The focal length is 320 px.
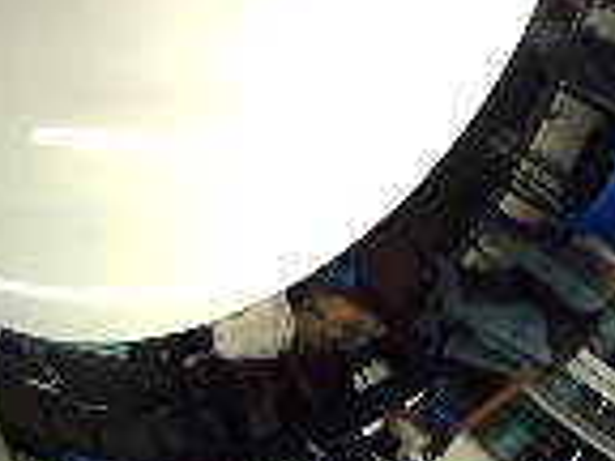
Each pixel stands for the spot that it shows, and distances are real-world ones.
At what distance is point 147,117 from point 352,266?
1141 millimetres

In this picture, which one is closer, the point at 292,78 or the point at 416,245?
the point at 292,78

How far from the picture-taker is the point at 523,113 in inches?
64.01

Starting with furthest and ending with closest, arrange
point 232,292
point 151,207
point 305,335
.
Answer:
point 305,335, point 232,292, point 151,207

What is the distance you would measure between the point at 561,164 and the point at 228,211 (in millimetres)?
2544

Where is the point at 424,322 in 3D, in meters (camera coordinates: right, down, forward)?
(0.517, 0.468, 1.565)

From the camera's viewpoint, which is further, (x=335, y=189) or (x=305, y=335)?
(x=305, y=335)

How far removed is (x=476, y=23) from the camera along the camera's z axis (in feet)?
0.816

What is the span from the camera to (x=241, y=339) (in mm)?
1365

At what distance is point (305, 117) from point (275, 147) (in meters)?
0.037

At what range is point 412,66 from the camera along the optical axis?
0.265 m

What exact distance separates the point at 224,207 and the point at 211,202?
1.3 cm

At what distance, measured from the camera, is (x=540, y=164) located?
1.804 meters

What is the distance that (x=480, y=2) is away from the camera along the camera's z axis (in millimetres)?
230

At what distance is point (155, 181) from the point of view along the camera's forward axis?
272mm

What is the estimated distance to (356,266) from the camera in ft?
4.341

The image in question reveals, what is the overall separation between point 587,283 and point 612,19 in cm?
187.4

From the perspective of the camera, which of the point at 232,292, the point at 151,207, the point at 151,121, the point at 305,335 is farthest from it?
the point at 305,335

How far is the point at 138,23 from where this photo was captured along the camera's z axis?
180 millimetres

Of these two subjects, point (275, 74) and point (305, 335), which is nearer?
point (275, 74)

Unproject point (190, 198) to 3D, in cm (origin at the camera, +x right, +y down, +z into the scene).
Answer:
(-10.2, -2.1, 29.4)

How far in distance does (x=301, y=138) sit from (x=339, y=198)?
0.095m

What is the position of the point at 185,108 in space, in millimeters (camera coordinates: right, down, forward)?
(-94, -80, 234)
